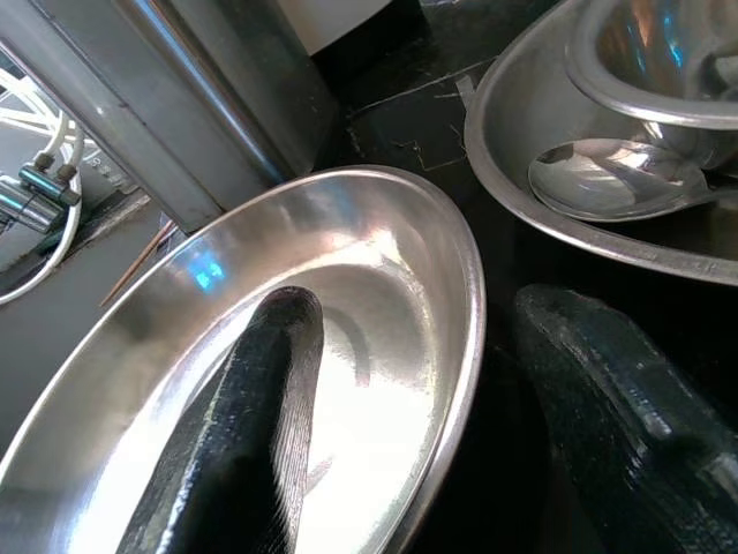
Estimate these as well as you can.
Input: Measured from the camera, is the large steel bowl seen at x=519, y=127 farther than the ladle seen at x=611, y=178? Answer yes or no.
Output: Yes
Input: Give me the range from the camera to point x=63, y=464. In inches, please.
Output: I'd estimate 7.2 inches.
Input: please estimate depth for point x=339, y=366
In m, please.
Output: Estimated at 0.161 metres.
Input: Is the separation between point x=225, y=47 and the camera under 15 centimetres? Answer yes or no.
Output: No
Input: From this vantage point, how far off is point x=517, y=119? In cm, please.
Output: 17.0 centimetres.
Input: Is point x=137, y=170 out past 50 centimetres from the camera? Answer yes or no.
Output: No
